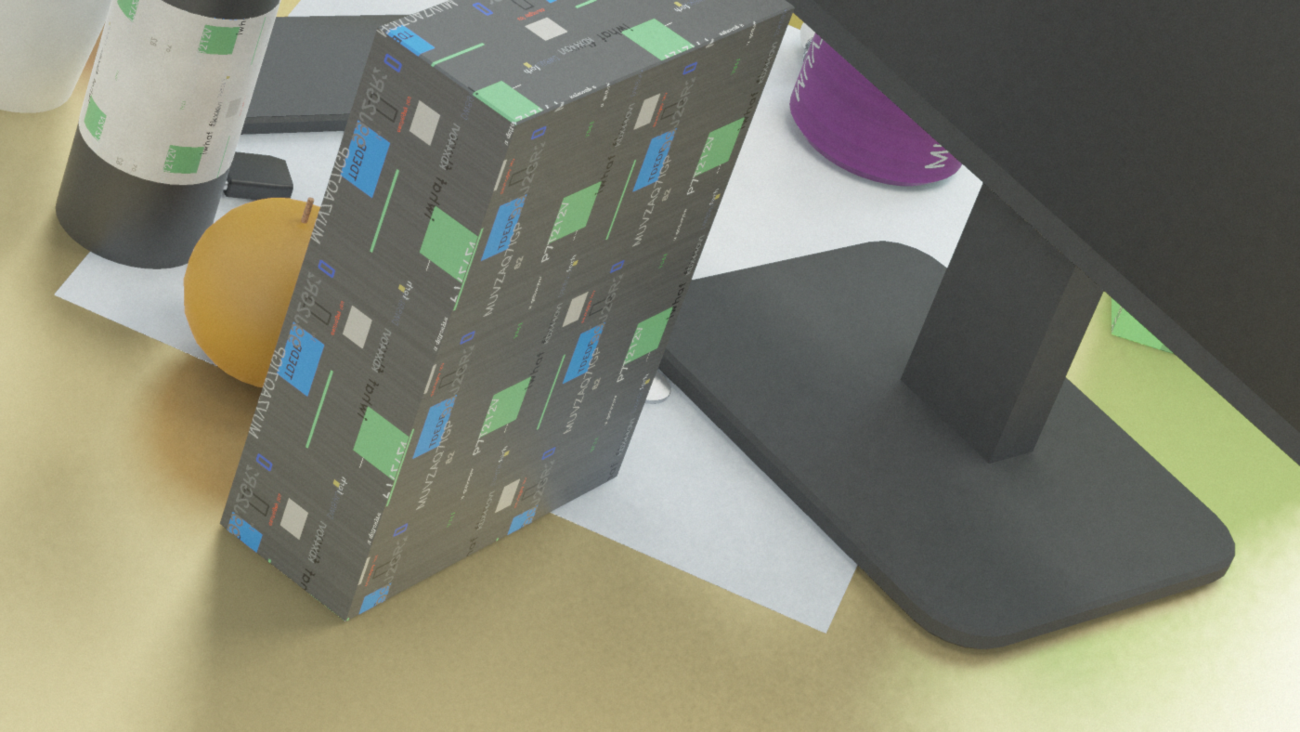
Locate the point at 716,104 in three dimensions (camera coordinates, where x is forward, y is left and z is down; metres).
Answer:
(1.546, -0.023, -0.091)

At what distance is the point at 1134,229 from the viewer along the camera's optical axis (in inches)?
64.66

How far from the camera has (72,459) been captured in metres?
1.58

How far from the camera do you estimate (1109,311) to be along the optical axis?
1.88 m

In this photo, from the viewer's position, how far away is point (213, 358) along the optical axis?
162.7cm

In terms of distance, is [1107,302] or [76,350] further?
[1107,302]

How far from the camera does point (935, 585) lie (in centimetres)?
165.7

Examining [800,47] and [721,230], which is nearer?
[721,230]

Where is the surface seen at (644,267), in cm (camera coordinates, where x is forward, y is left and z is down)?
(157.7, 0.2, -3.5)

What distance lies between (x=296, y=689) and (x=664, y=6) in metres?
0.27

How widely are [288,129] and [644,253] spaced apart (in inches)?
10.54

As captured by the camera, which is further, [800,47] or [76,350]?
[800,47]

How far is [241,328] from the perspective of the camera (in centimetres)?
160.7

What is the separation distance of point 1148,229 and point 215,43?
13.81 inches

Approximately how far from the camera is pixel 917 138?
1884mm

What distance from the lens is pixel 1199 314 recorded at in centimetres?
162.6

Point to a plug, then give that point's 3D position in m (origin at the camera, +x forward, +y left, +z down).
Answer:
(258, 177), at (1.742, 0.154, -0.074)

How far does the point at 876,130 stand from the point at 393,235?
0.45m

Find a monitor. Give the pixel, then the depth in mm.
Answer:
(975, 368), 1731 mm
